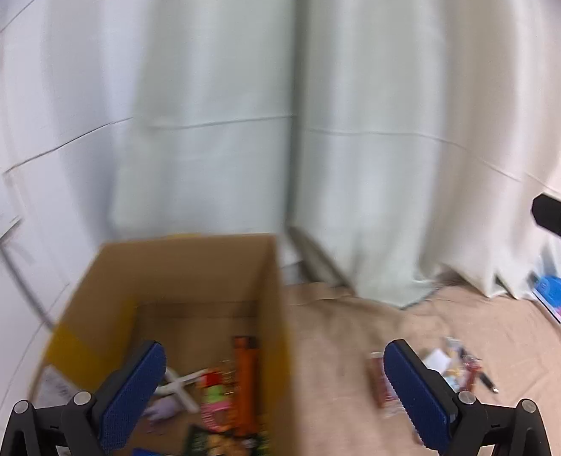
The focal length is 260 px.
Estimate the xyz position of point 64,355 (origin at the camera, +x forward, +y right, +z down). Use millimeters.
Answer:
(184, -236, 128)

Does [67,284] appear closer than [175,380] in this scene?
No

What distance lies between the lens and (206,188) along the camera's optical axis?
29.4cm

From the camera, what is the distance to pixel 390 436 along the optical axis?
9.32 inches

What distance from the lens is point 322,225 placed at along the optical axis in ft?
1.182

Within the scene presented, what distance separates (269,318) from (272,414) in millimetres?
114

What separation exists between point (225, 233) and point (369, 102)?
0.815 ft

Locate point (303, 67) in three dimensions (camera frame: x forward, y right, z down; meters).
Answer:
(0.245, 0.026, -0.176)

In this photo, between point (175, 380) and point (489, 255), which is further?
point (489, 255)

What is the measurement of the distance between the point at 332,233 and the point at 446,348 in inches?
11.21

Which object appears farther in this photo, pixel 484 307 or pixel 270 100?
pixel 484 307

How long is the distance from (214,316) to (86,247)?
238 millimetres

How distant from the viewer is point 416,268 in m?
0.473

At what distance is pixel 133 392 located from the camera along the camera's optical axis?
6.6 cm

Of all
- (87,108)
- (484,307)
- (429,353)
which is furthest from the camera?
(484,307)

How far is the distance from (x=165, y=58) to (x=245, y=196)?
191 mm

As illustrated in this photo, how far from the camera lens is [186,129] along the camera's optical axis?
23.6 centimetres

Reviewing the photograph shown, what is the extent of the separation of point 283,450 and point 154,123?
0.327 m

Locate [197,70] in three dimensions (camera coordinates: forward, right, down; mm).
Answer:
(210, -77, -155)

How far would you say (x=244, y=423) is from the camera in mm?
249

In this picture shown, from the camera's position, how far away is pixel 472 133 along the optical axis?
289 millimetres

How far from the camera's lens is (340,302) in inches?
17.26

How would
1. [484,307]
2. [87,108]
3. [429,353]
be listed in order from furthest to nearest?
[484,307] → [429,353] → [87,108]
